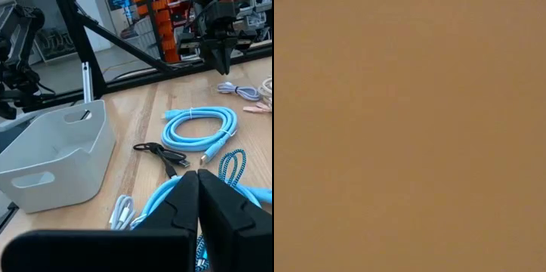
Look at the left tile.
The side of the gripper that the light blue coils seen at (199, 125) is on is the right.
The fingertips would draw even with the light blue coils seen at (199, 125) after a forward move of 13.3 in.
